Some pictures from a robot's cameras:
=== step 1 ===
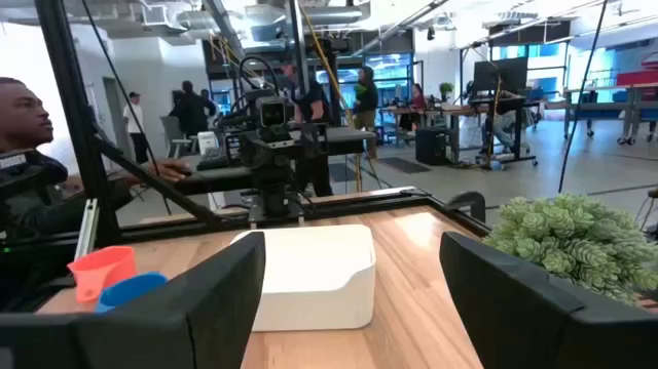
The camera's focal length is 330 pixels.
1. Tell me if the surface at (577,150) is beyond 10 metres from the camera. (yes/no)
no
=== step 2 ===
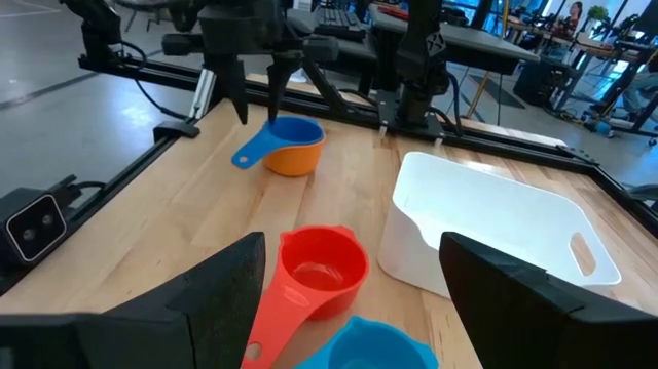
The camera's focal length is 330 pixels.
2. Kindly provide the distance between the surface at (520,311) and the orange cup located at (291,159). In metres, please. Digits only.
0.38
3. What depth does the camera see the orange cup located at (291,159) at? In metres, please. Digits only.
0.43
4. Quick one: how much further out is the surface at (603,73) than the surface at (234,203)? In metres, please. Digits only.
3.30
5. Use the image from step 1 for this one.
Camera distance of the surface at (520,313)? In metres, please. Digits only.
0.07
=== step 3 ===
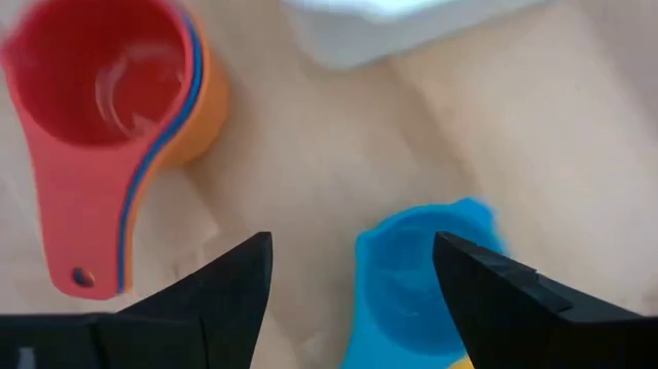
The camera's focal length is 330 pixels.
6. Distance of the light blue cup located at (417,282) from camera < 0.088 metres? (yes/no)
no
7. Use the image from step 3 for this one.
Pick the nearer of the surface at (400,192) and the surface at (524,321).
surface at (524,321)
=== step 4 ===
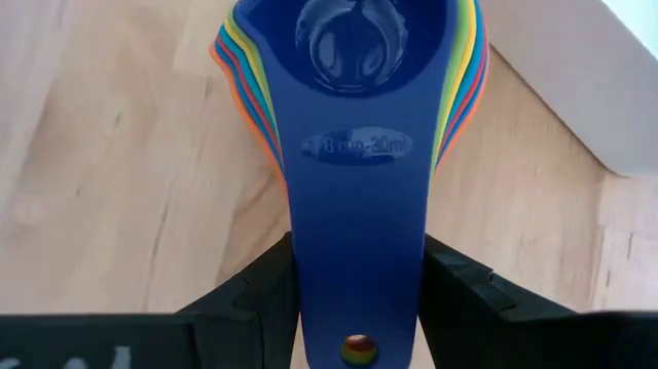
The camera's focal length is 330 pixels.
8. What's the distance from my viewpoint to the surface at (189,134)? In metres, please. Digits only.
0.15
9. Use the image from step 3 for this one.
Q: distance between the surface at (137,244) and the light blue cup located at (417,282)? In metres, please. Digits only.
0.16
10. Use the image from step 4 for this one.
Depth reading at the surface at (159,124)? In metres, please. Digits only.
0.15
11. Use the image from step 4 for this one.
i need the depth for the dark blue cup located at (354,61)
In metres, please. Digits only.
0.08
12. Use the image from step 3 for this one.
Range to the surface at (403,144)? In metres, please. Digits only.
0.20
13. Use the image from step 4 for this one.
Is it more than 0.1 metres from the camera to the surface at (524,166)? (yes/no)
yes
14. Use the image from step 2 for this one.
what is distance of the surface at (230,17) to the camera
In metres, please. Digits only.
0.29
